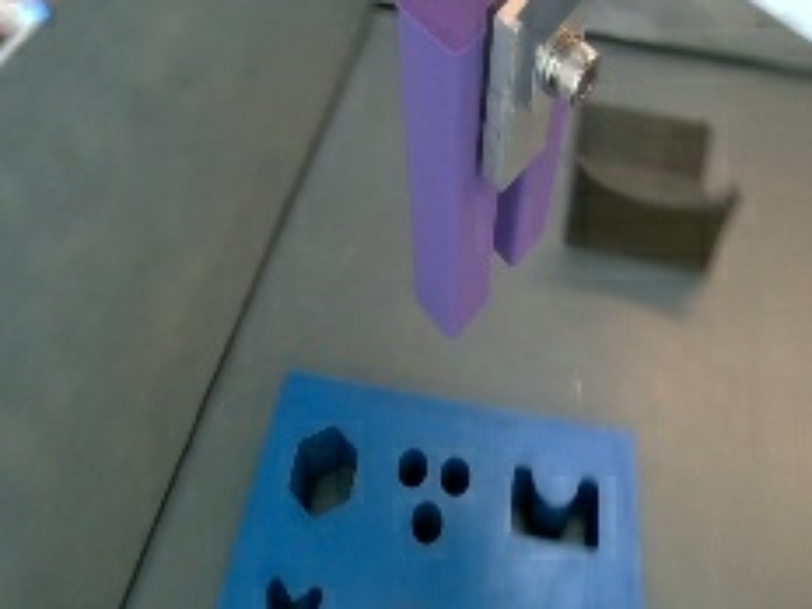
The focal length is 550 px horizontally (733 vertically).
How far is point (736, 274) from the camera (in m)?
0.45
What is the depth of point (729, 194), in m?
0.40
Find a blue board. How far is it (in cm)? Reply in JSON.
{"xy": [376, 519], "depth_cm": 32.0}
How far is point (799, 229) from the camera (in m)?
0.47
